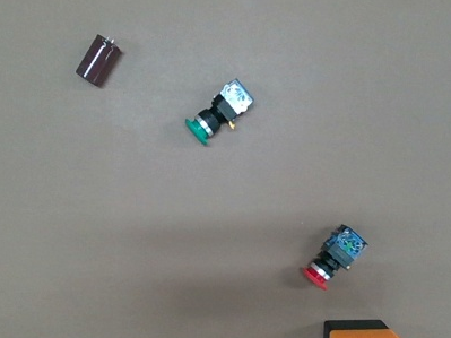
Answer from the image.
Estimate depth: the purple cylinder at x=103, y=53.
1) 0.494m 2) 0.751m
1
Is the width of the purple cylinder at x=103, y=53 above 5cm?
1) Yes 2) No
2
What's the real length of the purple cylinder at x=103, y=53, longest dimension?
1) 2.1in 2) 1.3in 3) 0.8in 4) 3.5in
1
